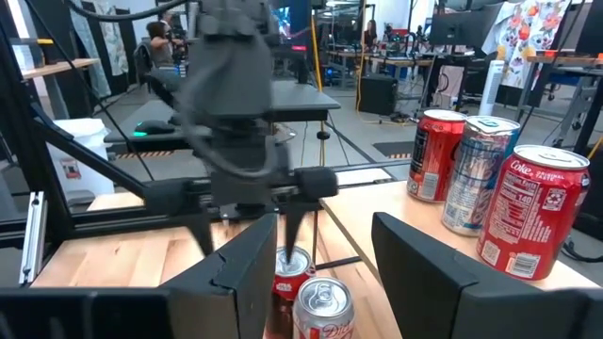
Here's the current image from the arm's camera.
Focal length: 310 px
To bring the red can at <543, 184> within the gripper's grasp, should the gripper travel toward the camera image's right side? Yes
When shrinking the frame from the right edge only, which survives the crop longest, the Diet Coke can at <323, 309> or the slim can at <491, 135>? The Diet Coke can
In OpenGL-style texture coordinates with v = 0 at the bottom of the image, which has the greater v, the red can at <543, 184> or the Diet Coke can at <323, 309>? The red can
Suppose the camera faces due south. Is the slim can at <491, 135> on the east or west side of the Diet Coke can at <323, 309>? West
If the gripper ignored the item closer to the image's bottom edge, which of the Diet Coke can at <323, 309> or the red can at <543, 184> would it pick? The red can
